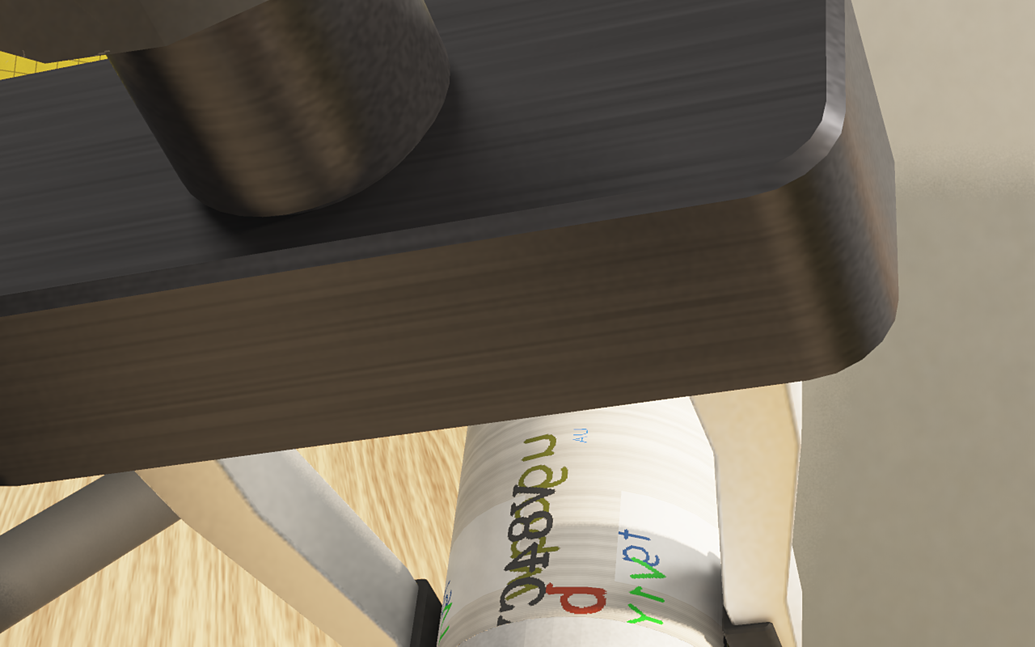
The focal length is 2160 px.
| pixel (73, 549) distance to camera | 571mm |
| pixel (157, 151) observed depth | 326mm |
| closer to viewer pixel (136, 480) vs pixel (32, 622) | pixel (136, 480) |
